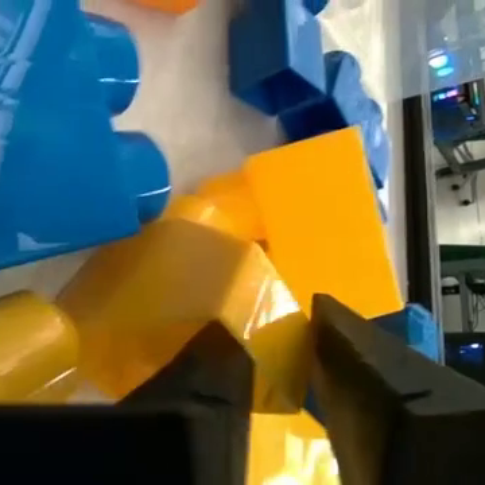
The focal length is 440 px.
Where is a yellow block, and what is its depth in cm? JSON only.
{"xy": [183, 276], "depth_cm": 9.3}
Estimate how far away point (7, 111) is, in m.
0.085
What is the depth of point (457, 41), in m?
0.282
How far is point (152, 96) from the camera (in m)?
0.161
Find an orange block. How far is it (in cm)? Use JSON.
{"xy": [309, 196], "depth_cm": 14.5}
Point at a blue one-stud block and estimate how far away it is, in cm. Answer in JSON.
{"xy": [276, 45], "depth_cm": 18.1}
